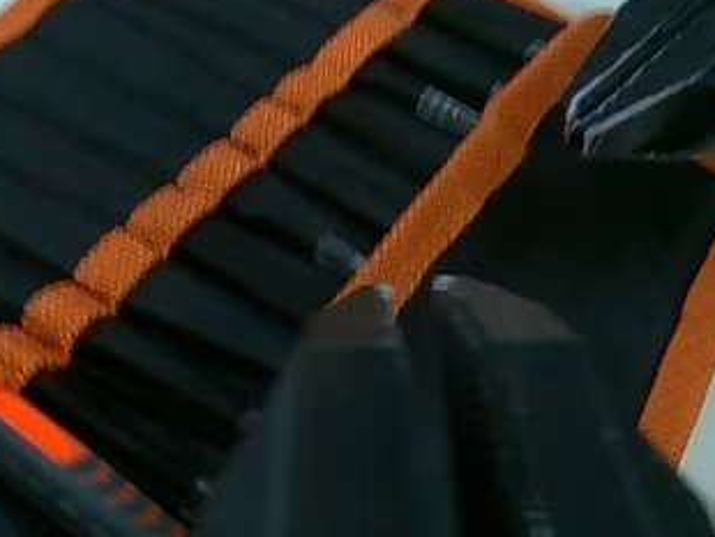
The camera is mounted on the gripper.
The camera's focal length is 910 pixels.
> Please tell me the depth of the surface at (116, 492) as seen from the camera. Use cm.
12.7 cm
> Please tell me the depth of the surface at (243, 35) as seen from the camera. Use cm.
20.6 cm
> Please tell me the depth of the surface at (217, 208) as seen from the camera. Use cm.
17.7 cm
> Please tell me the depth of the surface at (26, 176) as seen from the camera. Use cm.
17.4 cm
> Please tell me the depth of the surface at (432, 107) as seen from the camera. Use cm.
19.6 cm
